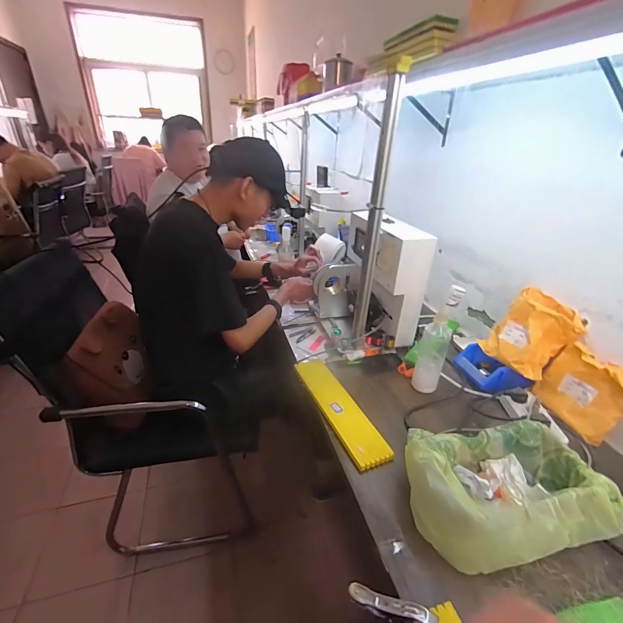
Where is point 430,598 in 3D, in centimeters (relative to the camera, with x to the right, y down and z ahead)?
(16.8, 40.7, 45.4)

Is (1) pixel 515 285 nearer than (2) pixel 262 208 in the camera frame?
No

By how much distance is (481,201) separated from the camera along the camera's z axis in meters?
1.127

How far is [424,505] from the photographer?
1.680 feet

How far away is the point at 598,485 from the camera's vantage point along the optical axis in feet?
1.653

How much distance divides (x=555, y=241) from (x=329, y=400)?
30.18 inches

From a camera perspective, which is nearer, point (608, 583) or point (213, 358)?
point (608, 583)

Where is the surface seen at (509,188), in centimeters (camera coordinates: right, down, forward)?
(60.1, -36.9, 104.0)

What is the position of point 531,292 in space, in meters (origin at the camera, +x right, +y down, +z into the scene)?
(0.538, -0.043, 0.826)

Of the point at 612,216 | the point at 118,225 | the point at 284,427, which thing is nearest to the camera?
the point at 612,216

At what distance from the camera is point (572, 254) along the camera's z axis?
889 millimetres

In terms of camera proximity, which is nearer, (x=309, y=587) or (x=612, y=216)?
(x=612, y=216)

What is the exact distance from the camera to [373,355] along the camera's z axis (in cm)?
92.1

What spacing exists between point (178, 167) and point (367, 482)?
58.11 inches

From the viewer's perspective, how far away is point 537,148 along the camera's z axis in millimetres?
934

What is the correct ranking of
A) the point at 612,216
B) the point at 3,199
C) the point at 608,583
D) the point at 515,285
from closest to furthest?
the point at 608,583, the point at 612,216, the point at 515,285, the point at 3,199

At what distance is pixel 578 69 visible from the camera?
796 millimetres

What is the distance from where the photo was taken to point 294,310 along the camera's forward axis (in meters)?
1.194

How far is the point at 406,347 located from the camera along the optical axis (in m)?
0.999

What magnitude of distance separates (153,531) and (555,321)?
144.7cm

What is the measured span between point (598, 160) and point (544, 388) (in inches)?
21.53

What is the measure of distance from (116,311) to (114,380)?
25.4 centimetres

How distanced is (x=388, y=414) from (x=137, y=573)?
0.999m
